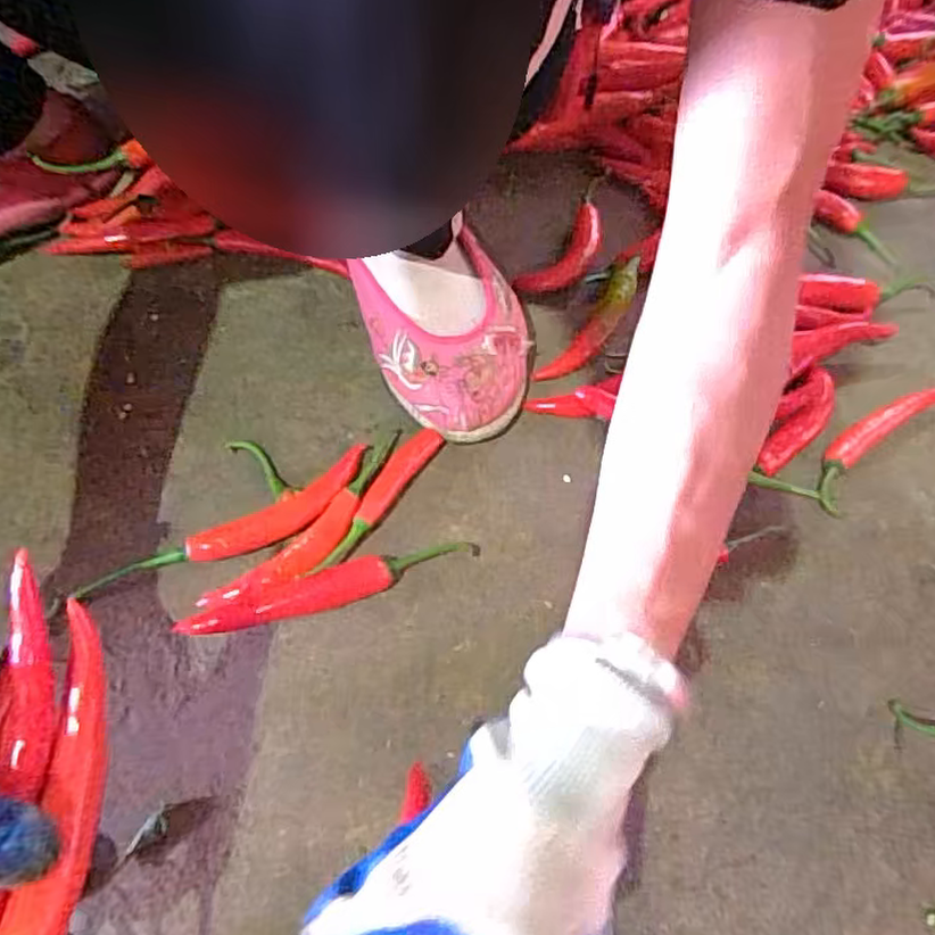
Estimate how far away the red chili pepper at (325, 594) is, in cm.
38.8
